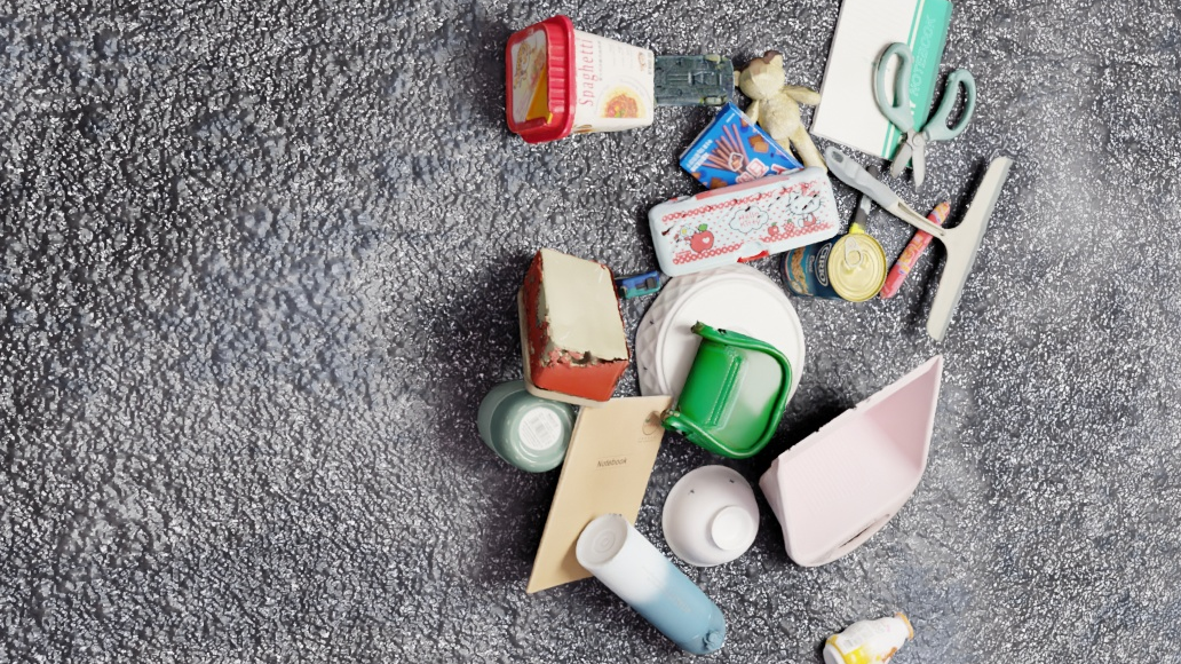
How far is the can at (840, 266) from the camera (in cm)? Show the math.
Edges: (783, 280), (886, 260)
True span across the line of sight ≈ 11.8 cm
Apparent span = √((886 - 783)² + (280 - 260)²) = 105 px
Focal length ≈ 1050 px
Distance = focal length × true span / apparent span = 1050 × 11.8 / 105 = 118.0 cm
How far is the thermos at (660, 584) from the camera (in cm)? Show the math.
Edges: (584, 526), (718, 649)
True span across the line of sight ≈ 19.4 cm
Apparent span = √((718 - 584)² + (649 - 526)²) = 182 px
Distance = focal length × true span / apparent span = 1050 × 19.4 / 182 = 111.9 cm
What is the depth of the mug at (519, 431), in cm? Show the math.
Edges: (480, 404), (567, 448)
True span across the line of sight ≈ 9.9 cm
Apparent span = √((567 - 480)² + (448 - 404)²) = 97 px
Distance = focal length × true span / apparent span = 1050 × 9.9 / 97 = 107.2 cm
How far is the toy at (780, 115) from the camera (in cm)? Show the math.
Edges: (739, 74), (824, 165)
True span across the line of sight ≈ 14.0 cm
Apparent span = √((824 - 739)² + (165 - 74)²) = 125 px
Distance = focal length × true span / apparent span = 1050 × 14.0 / 125 = 117.6 cm
